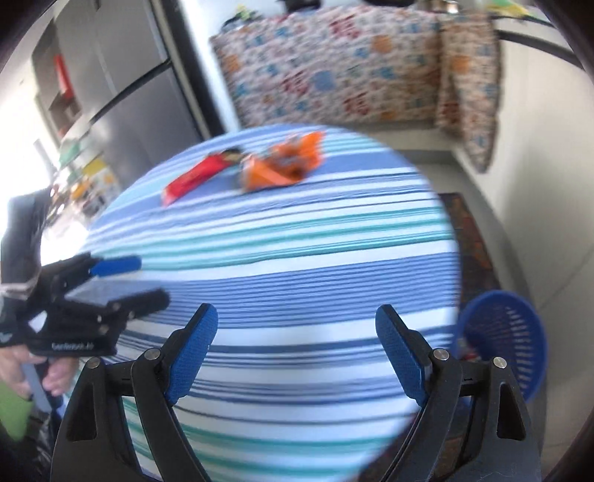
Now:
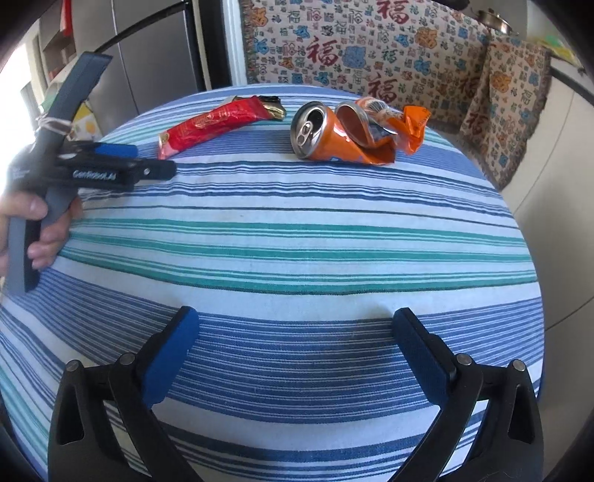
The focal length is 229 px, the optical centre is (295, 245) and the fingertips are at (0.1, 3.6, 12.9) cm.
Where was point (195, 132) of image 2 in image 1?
[184, 184]
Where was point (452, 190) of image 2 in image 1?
[356, 185]
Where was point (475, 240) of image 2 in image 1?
[374, 217]
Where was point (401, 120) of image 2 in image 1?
[300, 148]
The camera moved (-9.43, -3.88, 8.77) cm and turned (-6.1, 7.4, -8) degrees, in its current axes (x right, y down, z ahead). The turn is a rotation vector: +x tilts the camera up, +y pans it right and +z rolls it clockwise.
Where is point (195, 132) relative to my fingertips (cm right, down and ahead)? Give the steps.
Match in image 1: (184, 184)
Lens distortion: too large to triangulate
Estimated depth ≈ 19.5 cm
Right of the camera ≈ -10.1 cm
Down from the camera ≈ -11.4 cm
From the fingertips = (right, down, depth) − fingertips = (-10.1, -11.4, 19.5) − (0.1, 3.6, 12.9) = (-10.2, -15.0, 6.6) cm
If I closed now, would that point be between the fingertips? no
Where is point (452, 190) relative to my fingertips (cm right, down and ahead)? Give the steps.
Match in image 1: (356, 185)
Lens distortion: too large to triangulate
Estimated depth ≈ 17.0 cm
Right of the camera ≈ 14.5 cm
Down from the camera ≈ -5.1 cm
From the fingertips = (right, down, depth) − fingertips = (14.5, -5.1, 17.0) − (0.1, 3.6, 12.9) = (14.4, -8.7, 4.1) cm
If I closed now, would that point be between the fingertips? no
